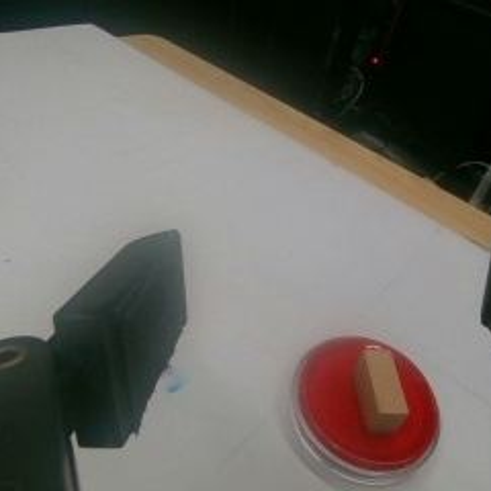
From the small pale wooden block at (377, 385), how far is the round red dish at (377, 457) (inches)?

1.3 inches

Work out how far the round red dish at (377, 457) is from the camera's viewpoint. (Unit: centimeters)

20.9 centimeters

